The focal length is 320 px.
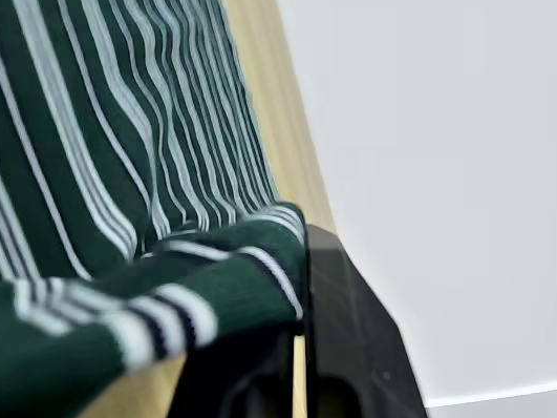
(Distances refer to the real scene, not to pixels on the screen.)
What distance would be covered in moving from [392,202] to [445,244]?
0.430 feet

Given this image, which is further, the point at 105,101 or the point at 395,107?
the point at 395,107

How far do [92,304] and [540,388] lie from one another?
949 mm

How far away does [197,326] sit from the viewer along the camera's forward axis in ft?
0.198

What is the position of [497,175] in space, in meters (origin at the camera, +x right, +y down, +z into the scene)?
(0.385, -0.058, 0.579)

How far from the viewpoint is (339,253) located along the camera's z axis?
0.080 meters

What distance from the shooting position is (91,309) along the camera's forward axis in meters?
0.076

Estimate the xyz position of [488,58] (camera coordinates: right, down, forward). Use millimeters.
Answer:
(337, -242, 528)

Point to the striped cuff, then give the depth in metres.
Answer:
(242, 276), 0.067 metres

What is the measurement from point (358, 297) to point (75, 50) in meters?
0.122

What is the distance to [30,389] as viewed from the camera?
5.0cm

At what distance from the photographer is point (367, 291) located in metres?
0.070

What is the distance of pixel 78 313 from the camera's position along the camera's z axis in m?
0.075

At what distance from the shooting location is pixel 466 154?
57.4 cm

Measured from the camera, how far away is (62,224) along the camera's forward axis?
9.2cm

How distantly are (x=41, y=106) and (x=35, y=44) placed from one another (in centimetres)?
2.0

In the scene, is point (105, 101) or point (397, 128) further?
point (397, 128)
